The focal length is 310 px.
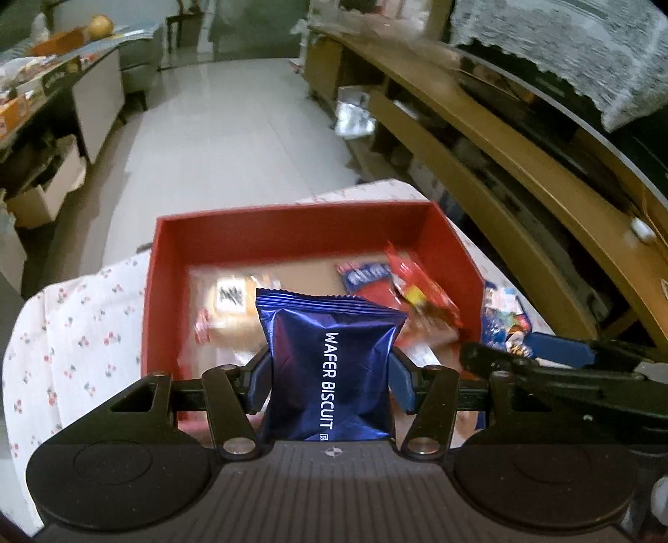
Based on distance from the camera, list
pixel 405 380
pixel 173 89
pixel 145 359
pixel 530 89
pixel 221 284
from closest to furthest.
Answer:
pixel 405 380 < pixel 145 359 < pixel 221 284 < pixel 530 89 < pixel 173 89

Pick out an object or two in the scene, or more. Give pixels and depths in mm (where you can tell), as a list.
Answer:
- tiled floor (233,125): 1106 mm
- red box (292,227): 301 mm
- clear-wrapped cake (227,300)
- dark blue wafer biscuit pack (330,366): 142 mm

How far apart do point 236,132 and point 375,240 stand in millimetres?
998

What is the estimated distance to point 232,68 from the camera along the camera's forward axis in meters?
1.674

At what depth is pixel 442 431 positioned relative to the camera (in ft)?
0.212

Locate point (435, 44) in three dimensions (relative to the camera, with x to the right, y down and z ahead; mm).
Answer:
(304, -713, 701)

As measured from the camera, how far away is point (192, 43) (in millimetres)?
2107

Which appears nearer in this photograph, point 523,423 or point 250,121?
point 523,423

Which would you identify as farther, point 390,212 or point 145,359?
point 390,212

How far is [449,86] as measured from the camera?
0.568 metres

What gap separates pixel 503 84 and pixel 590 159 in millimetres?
357

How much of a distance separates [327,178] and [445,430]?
0.953 meters

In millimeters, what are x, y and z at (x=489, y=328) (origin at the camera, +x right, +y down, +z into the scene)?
(96, 29, 176)

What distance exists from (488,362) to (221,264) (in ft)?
0.861

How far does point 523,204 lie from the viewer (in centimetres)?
41.1

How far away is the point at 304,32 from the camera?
1.234 metres

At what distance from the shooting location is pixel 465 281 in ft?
0.943

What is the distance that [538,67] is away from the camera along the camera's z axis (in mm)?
429
